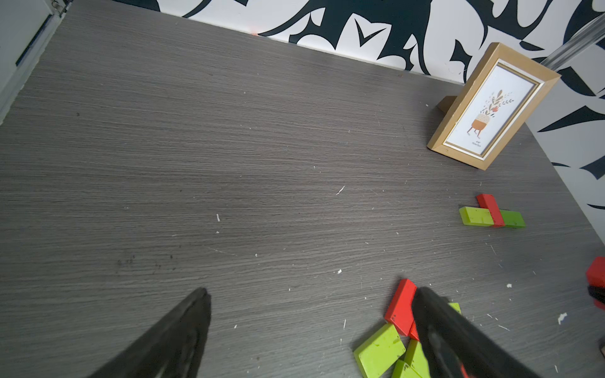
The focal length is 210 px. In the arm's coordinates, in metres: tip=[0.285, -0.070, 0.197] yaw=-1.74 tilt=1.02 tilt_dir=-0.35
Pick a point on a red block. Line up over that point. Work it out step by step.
Red block: at (398, 315)
Going straight down, the gripper lands at: (263, 307)
Offset right in the image ≈ 0.172 m
Offset up in the image ≈ -0.009 m
Image right, in the arm's axes = (cos(yaw), sin(yaw)) = (cos(-1.74), sin(-1.74)) = (-0.168, -0.986)
Image up, in the arm's axes = (-sin(yaw), cos(yaw)) = (0.986, -0.168)
Move = offset right * image right + offset up * image up = 0.172 * (-0.168, -0.986) + (-0.009) * (0.986, -0.168) = (-0.038, -0.168) m
Target = tip + move = (0.285, -0.070) + (-0.038, -0.168) = (0.247, -0.238) m
Distance to move = sqrt((-0.038)^2 + (-0.168)^2) = 0.172 m
Lined up before the move (within 0.02 m)? 0.172 >= 0.02, so no
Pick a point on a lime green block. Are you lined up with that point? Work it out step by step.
Lime green block: at (379, 352)
Going straight down, the gripper lands at: (263, 307)
Offset right in the image ≈ 0.138 m
Offset up in the image ≈ -0.043 m
Image right, in the arm's axes = (cos(yaw), sin(yaw)) = (cos(-1.74), sin(-1.74)) = (-0.168, -0.986)
Image up, in the arm's axes = (-sin(yaw), cos(yaw)) = (0.986, -0.168)
Move = offset right * image right + offset up * image up = 0.138 * (-0.168, -0.986) + (-0.043) * (0.986, -0.168) = (-0.066, -0.129) m
Target = tip + move = (0.285, -0.070) + (-0.066, -0.129) = (0.219, -0.199) m
Distance to move = sqrt((-0.066)^2 + (-0.129)^2) = 0.145 m
Lined up (within 0.02 m)? 0.145 >= 0.02, so no
